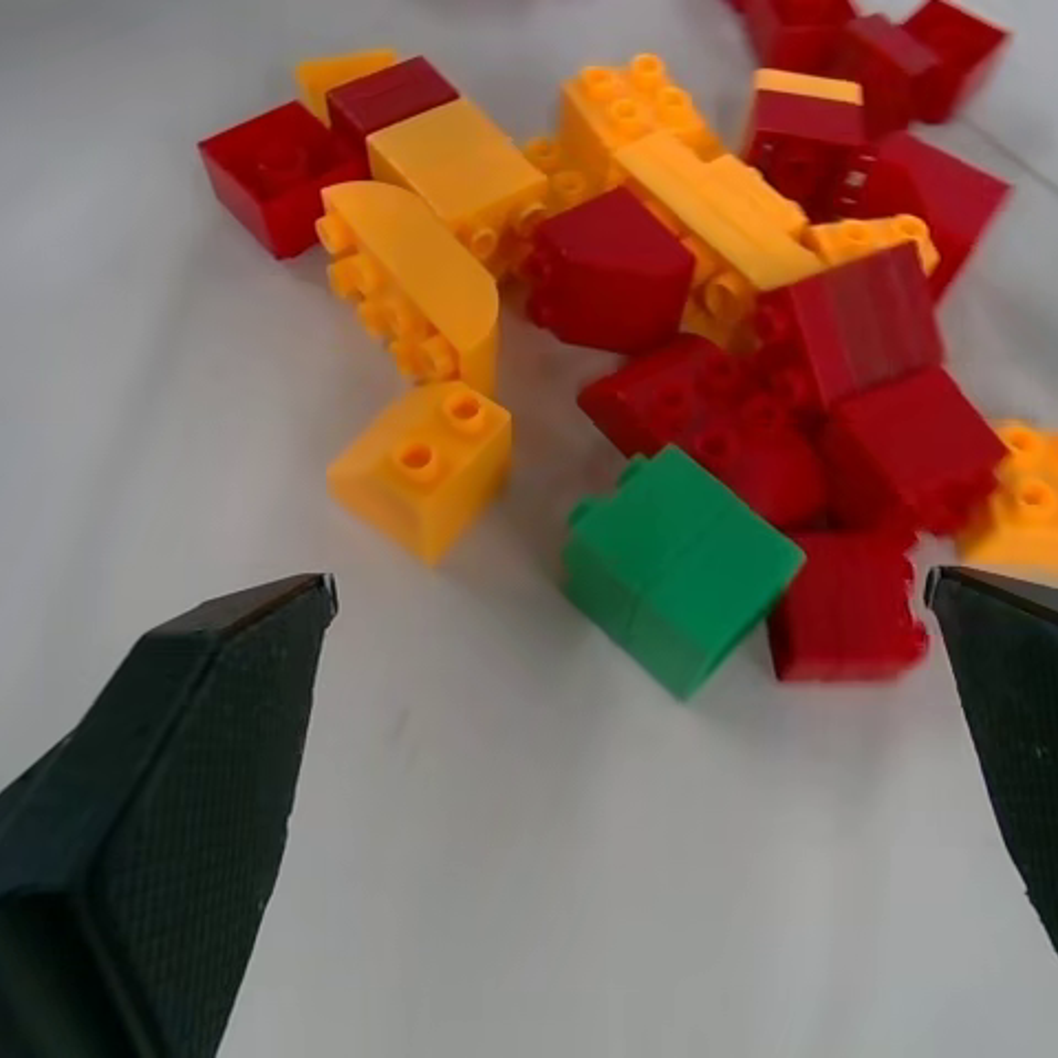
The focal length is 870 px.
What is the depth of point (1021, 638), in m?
0.082
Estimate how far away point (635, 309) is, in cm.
21.8
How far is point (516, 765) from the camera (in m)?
0.181
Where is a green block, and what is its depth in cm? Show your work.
Pixel: (724, 585)
Edge pixels: (646, 669), (774, 529)
Size in pixels = √((774 - 646)² + (669 - 529)²) = 190 px
Actual size ≈ 4.1 cm
Depth = focal length × actual size / size in pixels = 870 × 4.1 / 190 = 18.8 cm
